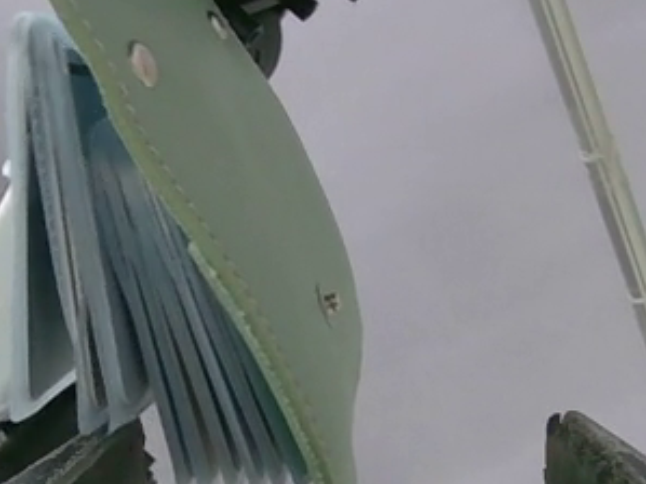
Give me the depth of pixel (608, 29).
685 millimetres
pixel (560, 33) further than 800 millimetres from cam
No
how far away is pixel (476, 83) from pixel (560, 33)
151 millimetres
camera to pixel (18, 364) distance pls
428 millimetres
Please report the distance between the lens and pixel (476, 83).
703 millimetres
